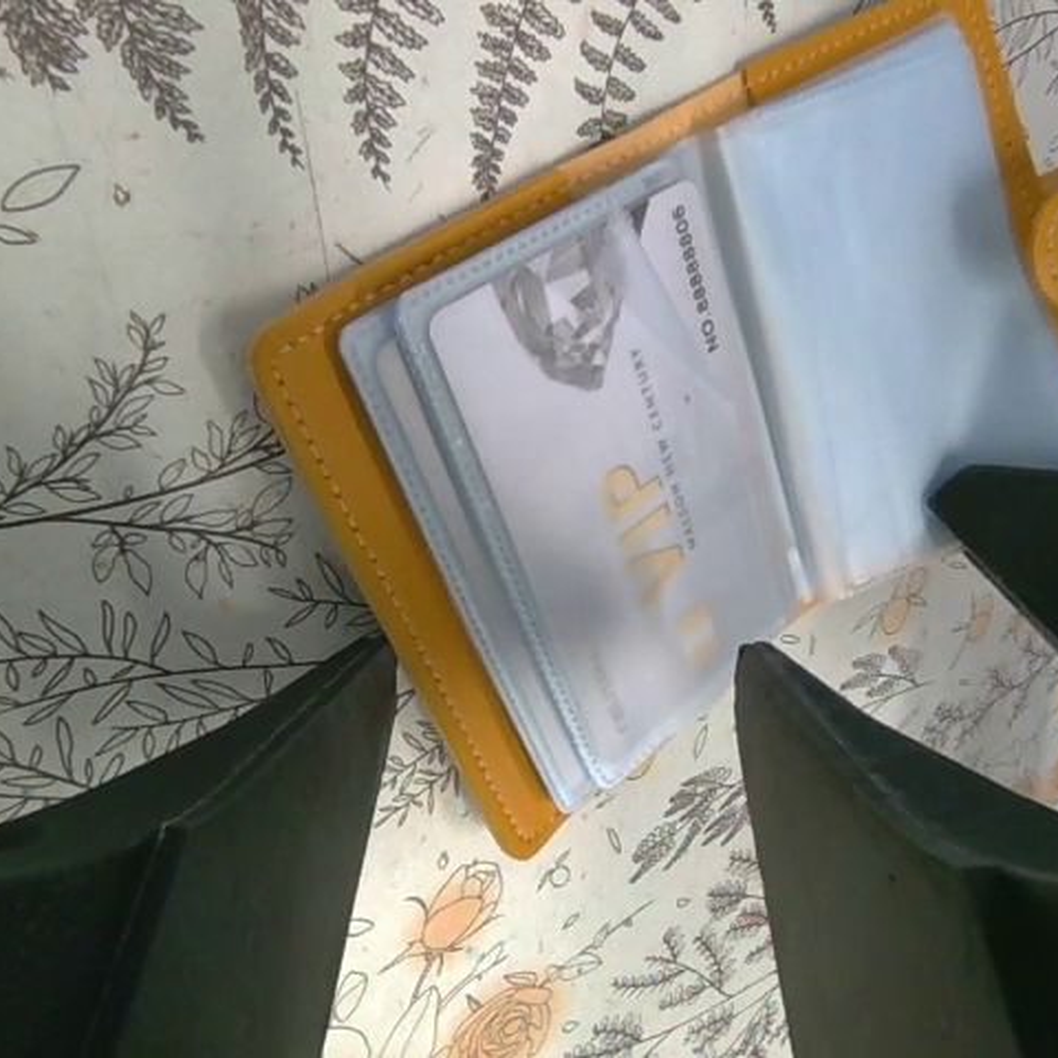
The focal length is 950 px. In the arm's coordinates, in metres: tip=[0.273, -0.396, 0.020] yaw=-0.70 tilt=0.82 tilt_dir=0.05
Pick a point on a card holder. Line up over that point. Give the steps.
Card holder: at (891, 353)
Where the gripper would land: (537, 643)
Gap right in the picture ≈ 0.079 m
Gap up in the picture ≈ 0.040 m
Picture right, in the arm's axes = (cos(yaw), sin(yaw)) = (cos(-0.70), sin(-0.70)) = (0.765, -0.644)
Picture up, in the arm's axes = (-sin(yaw), cos(yaw)) = (0.644, 0.765)
Move = gap right × picture right + gap up × picture up = 0.079 × (0.765, -0.644) + 0.040 × (0.644, 0.765) = (0.086, -0.020) m
Goal = tip + move = (0.273, -0.396) + (0.086, -0.020) = (0.359, -0.416) m
Length of the move = √(0.086² + (-0.020)²) = 0.088 m
Lined up before moving (within 0.02 m)? 0.088 ≥ 0.02, so no
